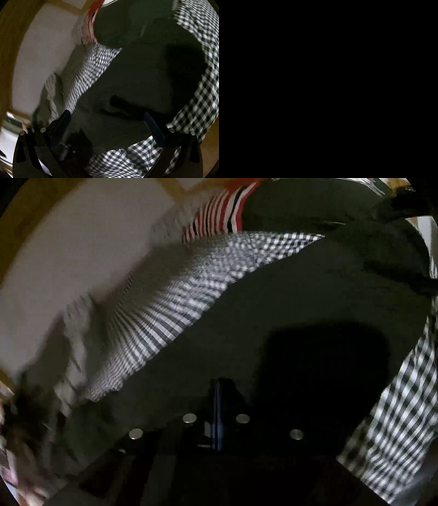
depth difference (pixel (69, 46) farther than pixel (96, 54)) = 64.3 cm
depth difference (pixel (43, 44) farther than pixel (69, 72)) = 14.9 cm
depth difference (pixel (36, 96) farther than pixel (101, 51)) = 72.2 cm
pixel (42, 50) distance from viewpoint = 82.4 cm
